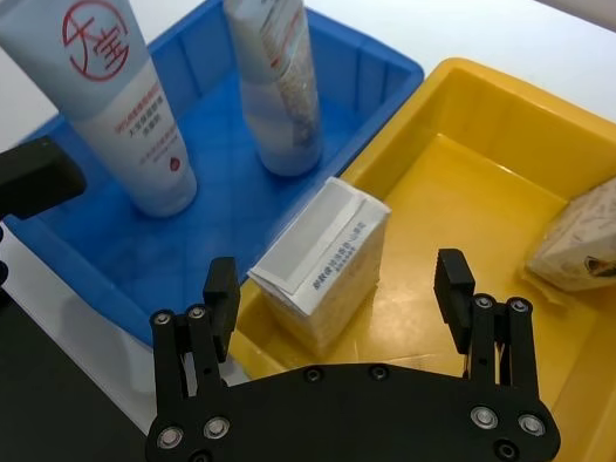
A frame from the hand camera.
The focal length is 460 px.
| depth reading for the small white carton at column 323, row 259 (centimeters) | 19.9 |
| farther item, the spot at pixel column 320, row 1 vs the spot at pixel column 597, row 153 | spot at pixel column 320, row 1 |
| nearer the camera, the spot at pixel column 372, row 357 or the spot at pixel column 462, row 276 | spot at pixel column 462, row 276 |
| real distance the spot at pixel column 462, row 276 to the small white carton at column 323, row 259 (centimeters) | 5.9 |
| nearer the camera, the spot at pixel column 375, row 421 or the spot at pixel column 355, row 340 | spot at pixel column 375, row 421 |
| the spot at pixel column 511, row 323 depth value (centimeters) | 14.8 |
| the spot at pixel column 597, row 153–the spot at pixel column 355, row 340 distance (centimeters) | 19.1 |
| point-to-point distance the spot at pixel column 320, row 1–the spot at pixel column 372, row 357 (centimeters) | 34.3 |
